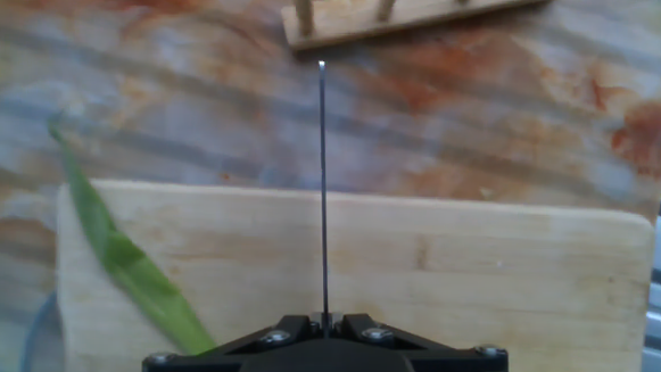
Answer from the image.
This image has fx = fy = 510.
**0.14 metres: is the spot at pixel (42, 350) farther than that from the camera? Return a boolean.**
true

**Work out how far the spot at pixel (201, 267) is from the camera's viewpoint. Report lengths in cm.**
28.6 centimetres

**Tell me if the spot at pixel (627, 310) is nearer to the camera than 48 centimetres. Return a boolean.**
true

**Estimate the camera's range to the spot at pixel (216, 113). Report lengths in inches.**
11.6 inches

